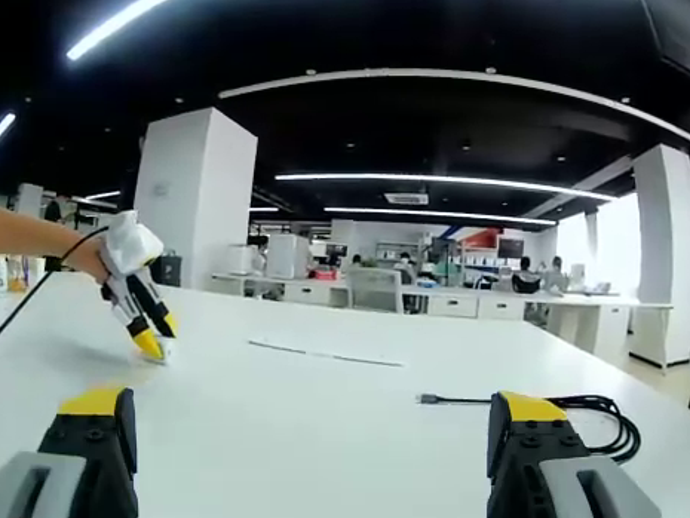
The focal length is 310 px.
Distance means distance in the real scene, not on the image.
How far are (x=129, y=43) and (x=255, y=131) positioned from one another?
2.178 m

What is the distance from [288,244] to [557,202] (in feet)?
17.105

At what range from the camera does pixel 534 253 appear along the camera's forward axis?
5408 millimetres

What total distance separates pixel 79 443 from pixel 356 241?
17.693 ft

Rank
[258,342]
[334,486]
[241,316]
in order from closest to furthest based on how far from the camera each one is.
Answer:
[334,486], [258,342], [241,316]

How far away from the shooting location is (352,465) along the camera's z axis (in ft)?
0.712

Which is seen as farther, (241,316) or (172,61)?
(172,61)

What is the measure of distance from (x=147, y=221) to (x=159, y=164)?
2.303 ft

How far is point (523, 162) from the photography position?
4.060 meters

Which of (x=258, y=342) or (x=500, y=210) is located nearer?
(x=258, y=342)

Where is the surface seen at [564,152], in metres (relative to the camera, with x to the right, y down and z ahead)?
(3.150, -1.489, 3.452)

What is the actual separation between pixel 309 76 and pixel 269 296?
2.441 m

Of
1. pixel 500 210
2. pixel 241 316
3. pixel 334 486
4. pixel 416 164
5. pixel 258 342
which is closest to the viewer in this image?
pixel 334 486

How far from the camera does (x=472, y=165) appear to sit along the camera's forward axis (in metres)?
4.503

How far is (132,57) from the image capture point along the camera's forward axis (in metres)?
2.002

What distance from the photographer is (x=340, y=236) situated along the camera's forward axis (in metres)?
5.251

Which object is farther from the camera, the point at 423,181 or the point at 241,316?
the point at 423,181

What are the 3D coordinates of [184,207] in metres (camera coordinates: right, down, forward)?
(-1.659, -0.552, 2.942)

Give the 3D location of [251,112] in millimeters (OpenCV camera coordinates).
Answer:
(-1090, -1787, 3376)

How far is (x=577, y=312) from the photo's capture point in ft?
8.017

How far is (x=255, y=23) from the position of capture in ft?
6.305

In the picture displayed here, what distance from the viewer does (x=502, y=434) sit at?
82 millimetres

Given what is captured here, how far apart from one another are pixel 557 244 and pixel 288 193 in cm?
528.1
